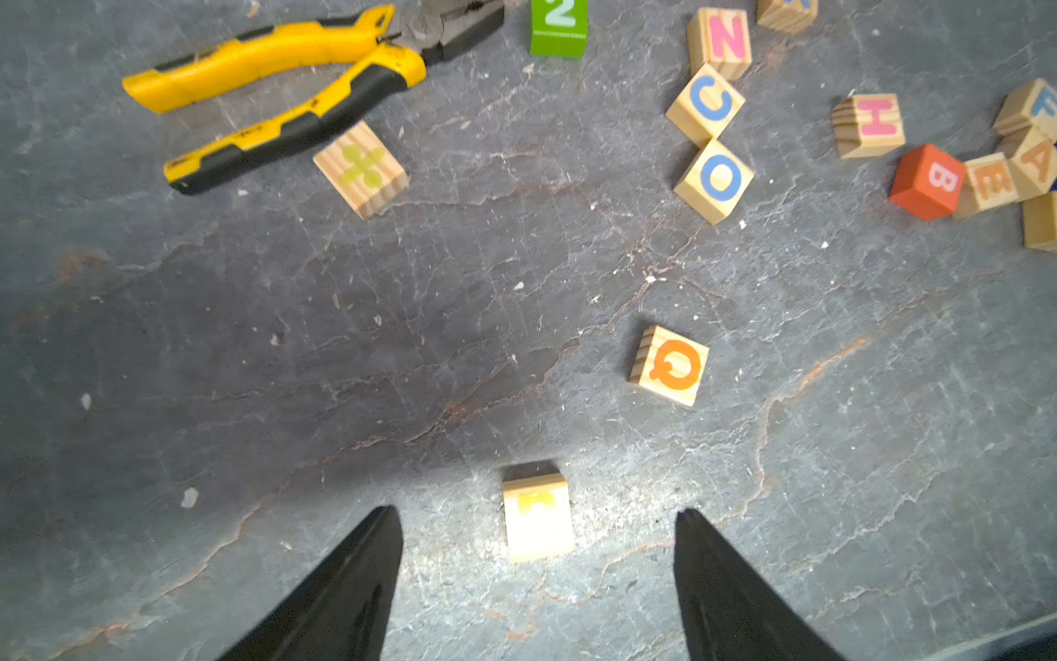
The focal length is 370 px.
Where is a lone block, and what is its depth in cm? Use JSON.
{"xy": [538, 532], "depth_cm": 16.5}
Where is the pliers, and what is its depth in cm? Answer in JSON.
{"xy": [389, 67], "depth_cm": 17.5}
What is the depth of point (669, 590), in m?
0.185
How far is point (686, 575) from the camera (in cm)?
8.8
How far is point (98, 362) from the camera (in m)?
0.163
